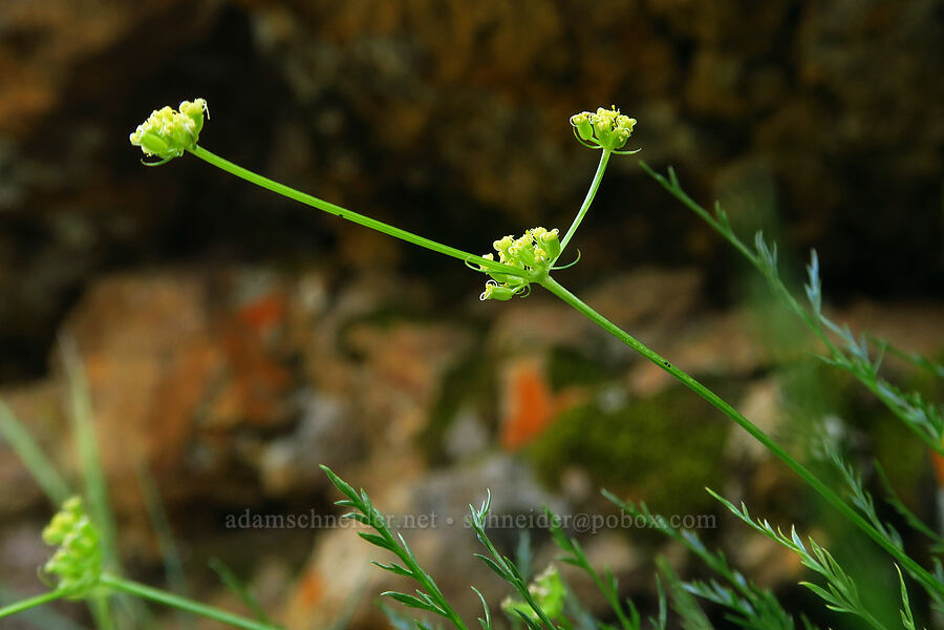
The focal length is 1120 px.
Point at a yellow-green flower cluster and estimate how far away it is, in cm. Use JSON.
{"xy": [73, 549], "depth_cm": 18.0}
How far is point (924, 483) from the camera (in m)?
0.25
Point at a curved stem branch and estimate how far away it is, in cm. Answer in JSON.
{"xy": [350, 215], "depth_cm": 12.7}
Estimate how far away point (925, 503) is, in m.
0.25
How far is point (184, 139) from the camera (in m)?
0.14
